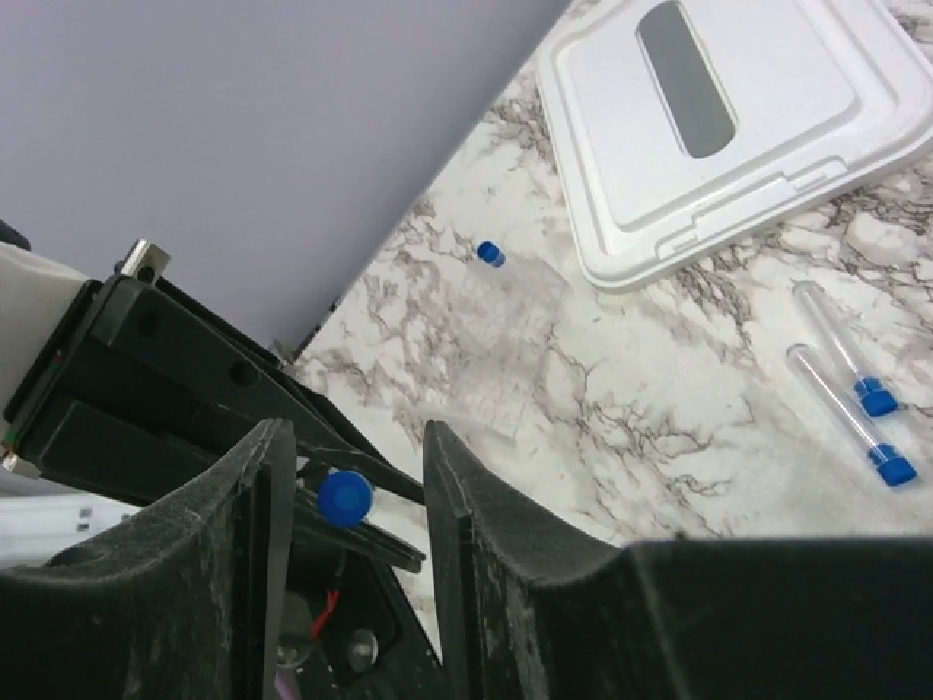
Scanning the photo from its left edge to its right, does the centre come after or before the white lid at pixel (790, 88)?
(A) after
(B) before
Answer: B
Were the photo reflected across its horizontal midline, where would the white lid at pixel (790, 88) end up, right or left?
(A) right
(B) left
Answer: A
